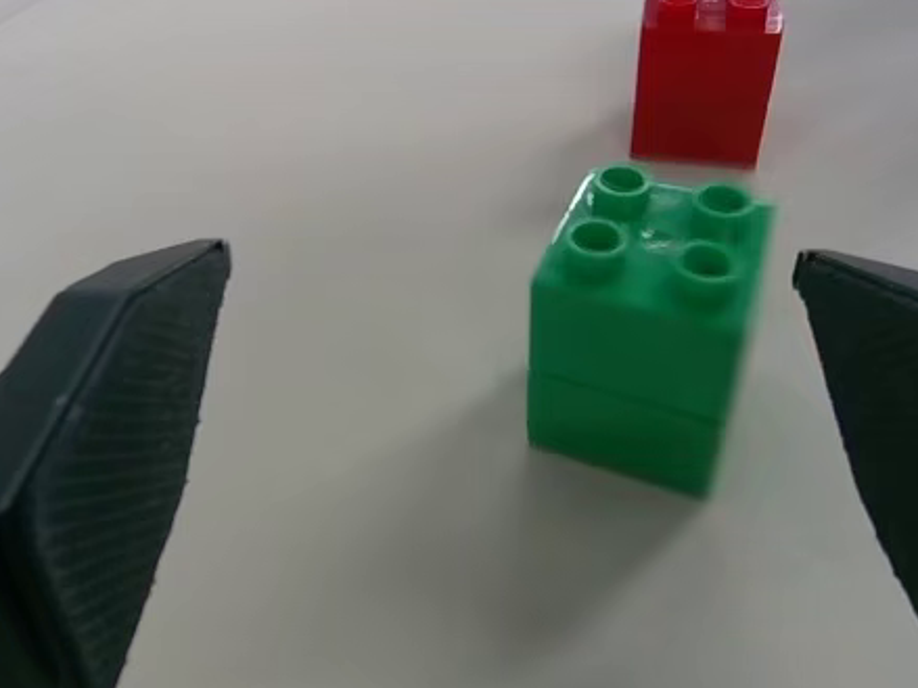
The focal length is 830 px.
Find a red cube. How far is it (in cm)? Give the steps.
Pixel: (707, 63)
Edge pixels: (639, 55), (774, 72)
Span in the image = sqrt((774 - 639)^2 + (72 - 55)^2) = 136 px
Actual span ≈ 3.2 cm
Distance from the camera = focal length * actual span / span in the image = 830 * 3.2 / 136 = 19.5 cm
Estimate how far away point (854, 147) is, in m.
0.211
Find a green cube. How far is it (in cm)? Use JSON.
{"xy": [647, 325], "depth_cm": 12.0}
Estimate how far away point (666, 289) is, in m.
0.121
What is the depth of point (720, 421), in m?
0.124
